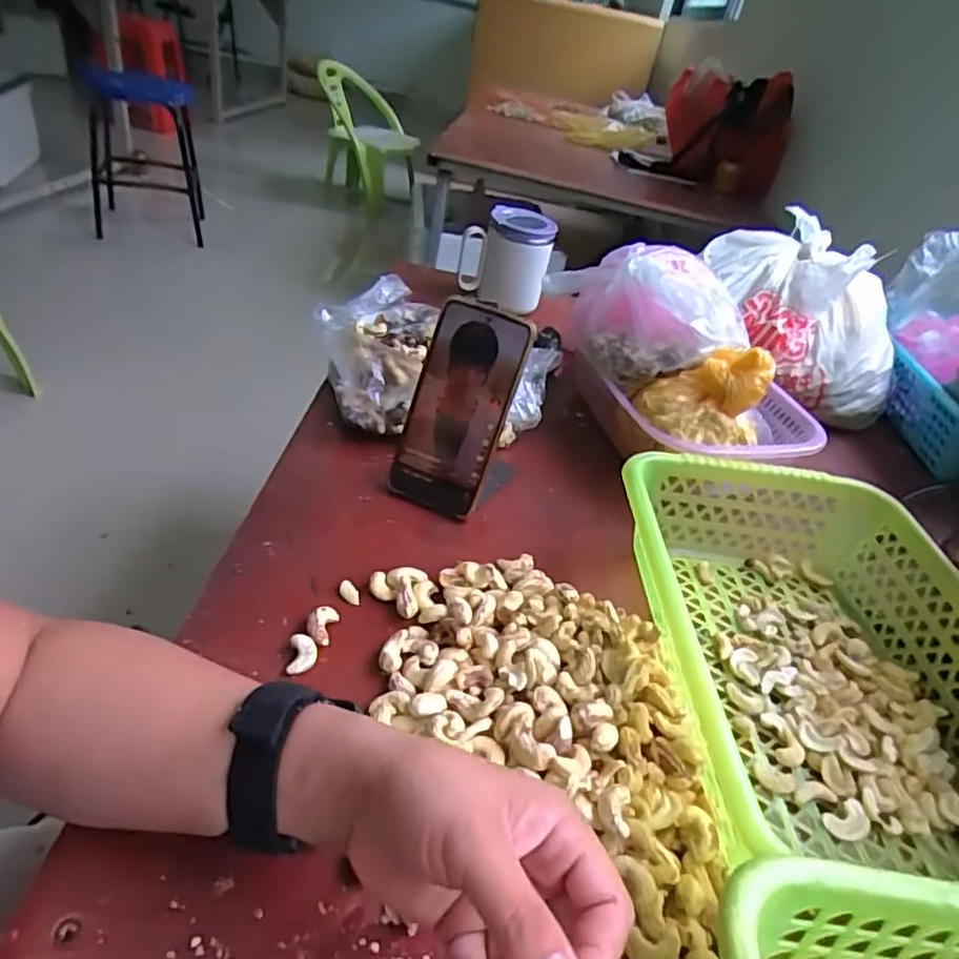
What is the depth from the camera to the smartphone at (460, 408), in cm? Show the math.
Edge pixels: (493, 308), (425, 508)
True size across the line of sight ≈ 17.1 cm
Size in pixels = sqrt((493 - 425)^2 + (508 - 308)^2) = 211 px
Focal length ≈ 650 px
Depth = focal length * true size / size in pixels = 650 * 17.1 / 211 = 52.7 cm
